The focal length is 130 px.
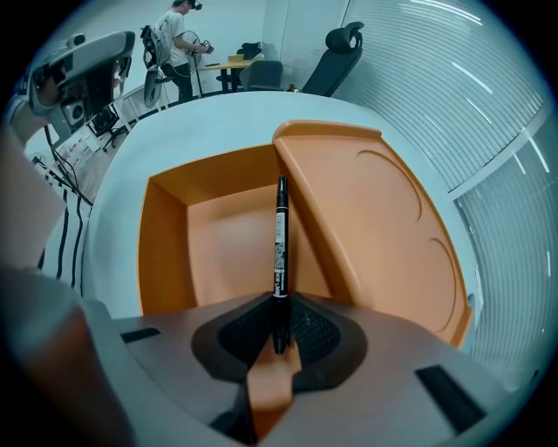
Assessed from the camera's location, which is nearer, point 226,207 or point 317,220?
point 317,220

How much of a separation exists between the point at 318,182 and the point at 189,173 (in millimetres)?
110

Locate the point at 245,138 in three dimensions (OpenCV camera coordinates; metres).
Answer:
(-0.062, -0.153, 0.204)

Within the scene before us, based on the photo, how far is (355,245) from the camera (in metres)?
0.072

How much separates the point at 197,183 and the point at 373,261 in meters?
0.159

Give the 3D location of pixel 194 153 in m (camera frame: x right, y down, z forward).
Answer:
(-0.140, -0.117, 0.177)

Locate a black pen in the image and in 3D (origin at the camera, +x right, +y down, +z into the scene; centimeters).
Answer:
(281,245), at (0.0, 1.7, 10.7)

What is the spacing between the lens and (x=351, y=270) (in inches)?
2.60

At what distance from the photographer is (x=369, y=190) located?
0.091m

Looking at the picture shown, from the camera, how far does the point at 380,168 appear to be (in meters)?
0.105

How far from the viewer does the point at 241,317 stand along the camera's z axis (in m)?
0.065

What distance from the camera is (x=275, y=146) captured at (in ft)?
0.326

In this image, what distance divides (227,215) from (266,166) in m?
0.065

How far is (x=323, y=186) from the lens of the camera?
3.37 inches

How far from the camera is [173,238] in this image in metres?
0.105

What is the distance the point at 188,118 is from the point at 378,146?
39.1 cm

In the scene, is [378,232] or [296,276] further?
[296,276]
